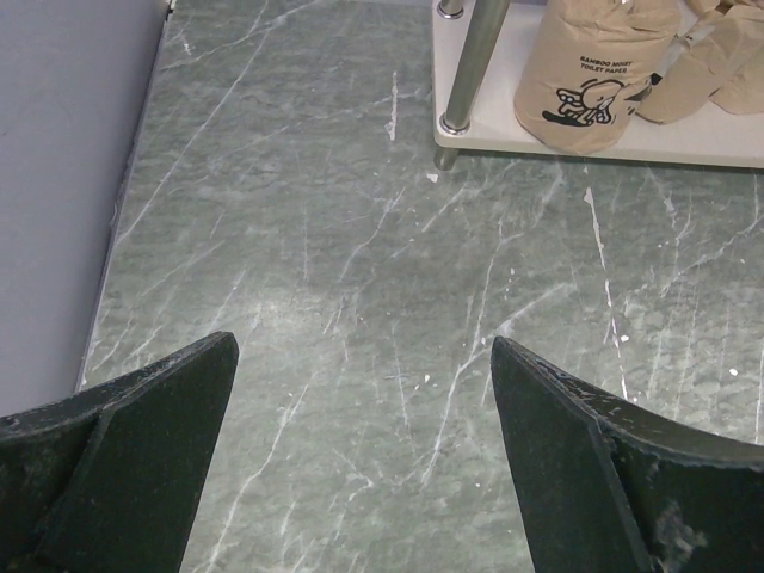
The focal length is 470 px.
Relative to my fingertips, how far to the side is the silver shelf leg at (x=479, y=56)? Answer in centimetres.
Answer:
right 7.6
How far is the silver shelf leg at (x=479, y=56) in front of your fingers, counting only the direction they point? Answer in centimetres. Just the number.
Answer:
31.1
